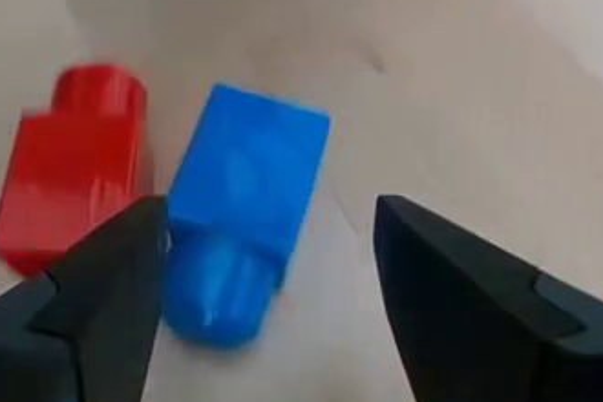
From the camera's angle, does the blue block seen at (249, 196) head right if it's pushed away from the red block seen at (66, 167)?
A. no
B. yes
B. yes
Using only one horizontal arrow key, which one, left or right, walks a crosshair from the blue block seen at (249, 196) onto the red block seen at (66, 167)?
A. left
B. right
A. left
